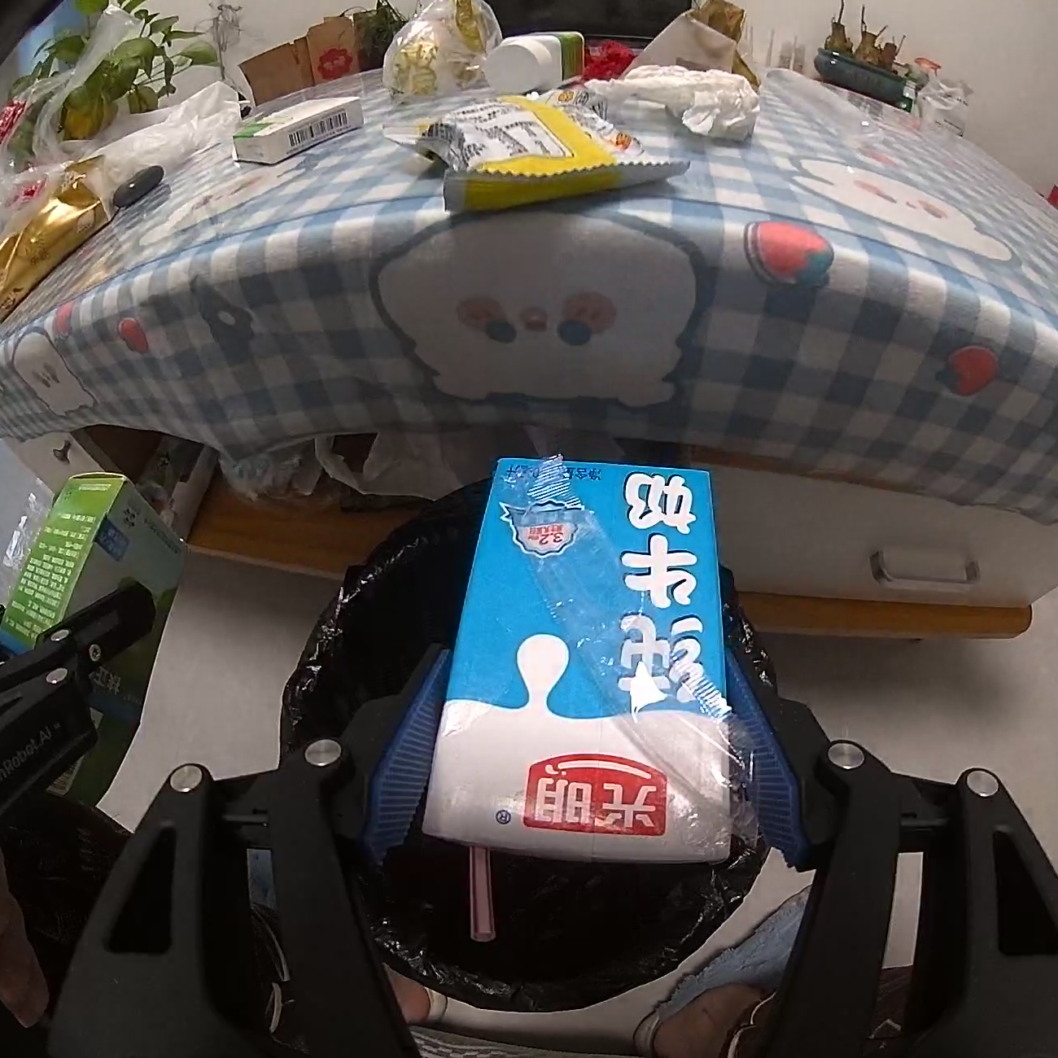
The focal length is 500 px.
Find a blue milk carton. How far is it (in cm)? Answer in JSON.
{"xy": [584, 714], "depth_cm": 10.2}
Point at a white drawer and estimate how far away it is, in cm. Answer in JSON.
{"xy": [792, 534], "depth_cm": 30.5}
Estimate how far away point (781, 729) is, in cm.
8.2
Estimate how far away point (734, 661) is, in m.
0.108
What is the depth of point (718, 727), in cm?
10.0
